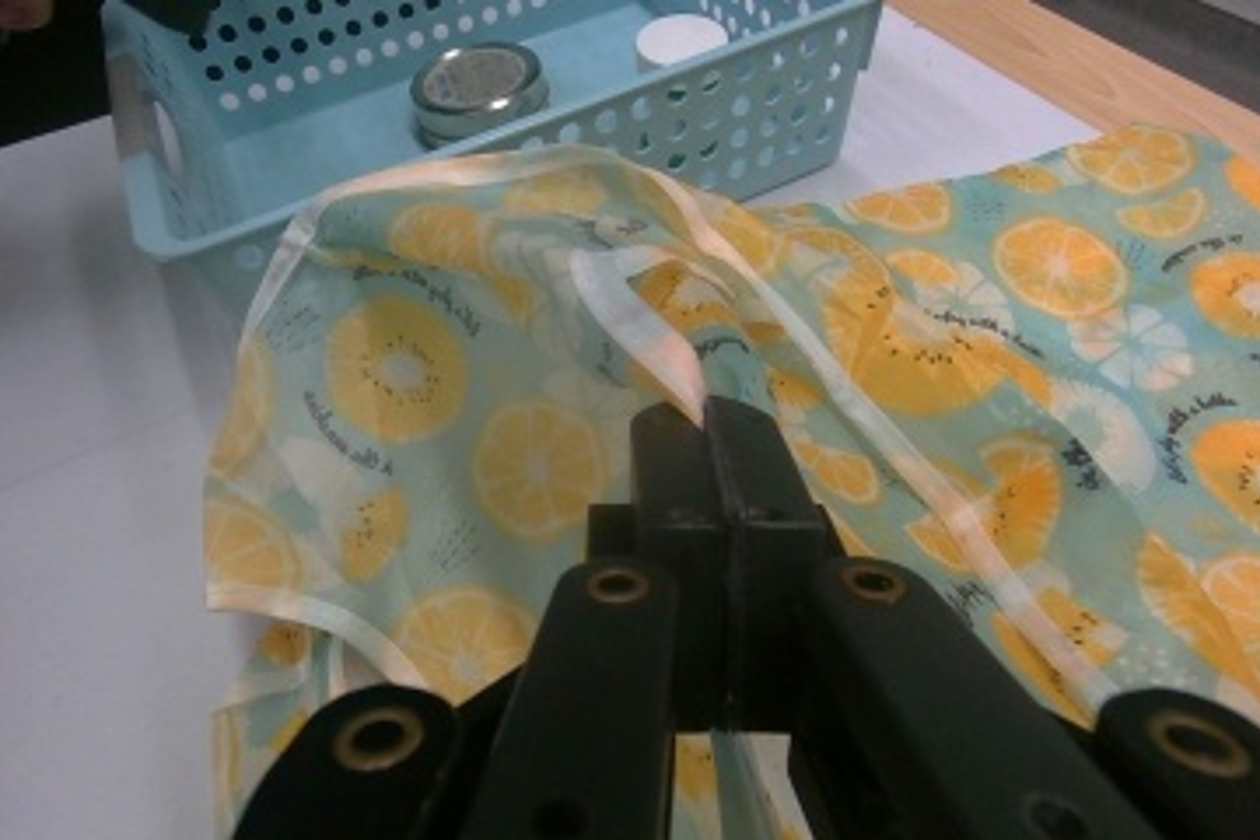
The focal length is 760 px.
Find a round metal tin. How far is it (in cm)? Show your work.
Position in the image: (481, 85)
Edges: (414, 108), (540, 66)
Size in the image = sqrt((540 - 414)^2 + (108 - 66)^2) = 133 px
Physical size: about 6.6 cm
Distance from the camera = focal length * physical size / size in the image = 760 * 6.6 / 133 = 37.7 cm
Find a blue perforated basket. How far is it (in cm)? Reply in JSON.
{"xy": [323, 148], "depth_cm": 40.2}
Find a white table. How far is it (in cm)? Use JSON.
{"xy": [82, 474], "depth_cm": 29.5}
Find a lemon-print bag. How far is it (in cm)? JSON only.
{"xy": [1009, 330], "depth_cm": 28.9}
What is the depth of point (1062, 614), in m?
0.220
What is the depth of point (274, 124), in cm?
41.6
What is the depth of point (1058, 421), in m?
0.242
